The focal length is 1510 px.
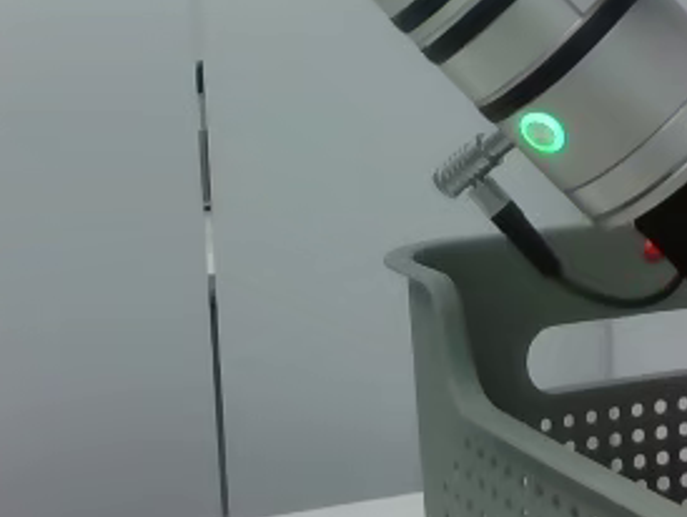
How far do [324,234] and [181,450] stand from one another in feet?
0.537

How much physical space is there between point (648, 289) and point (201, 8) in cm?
40.3

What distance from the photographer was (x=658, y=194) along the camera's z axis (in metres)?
0.467

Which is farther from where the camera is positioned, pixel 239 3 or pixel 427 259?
pixel 239 3

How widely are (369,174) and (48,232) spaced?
0.665 ft

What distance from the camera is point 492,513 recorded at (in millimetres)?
487

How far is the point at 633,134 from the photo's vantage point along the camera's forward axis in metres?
0.459

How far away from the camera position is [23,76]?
0.905m

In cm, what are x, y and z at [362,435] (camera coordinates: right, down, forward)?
(1.2, 11.3, 98.1)

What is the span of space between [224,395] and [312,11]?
0.247 metres

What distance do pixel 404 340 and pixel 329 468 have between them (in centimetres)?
9.5

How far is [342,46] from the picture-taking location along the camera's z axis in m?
0.935

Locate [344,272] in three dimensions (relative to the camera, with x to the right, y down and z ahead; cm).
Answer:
(0.1, 0.9, 96.0)

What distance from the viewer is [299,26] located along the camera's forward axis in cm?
92.9

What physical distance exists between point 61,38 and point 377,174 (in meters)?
0.213

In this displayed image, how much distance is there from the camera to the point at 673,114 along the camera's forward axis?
45.6 centimetres

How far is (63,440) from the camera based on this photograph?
946 mm

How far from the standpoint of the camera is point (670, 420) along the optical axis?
0.619m

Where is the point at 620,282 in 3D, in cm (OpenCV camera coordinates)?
(10.8, 0.9, 60.6)

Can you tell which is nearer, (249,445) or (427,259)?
(427,259)
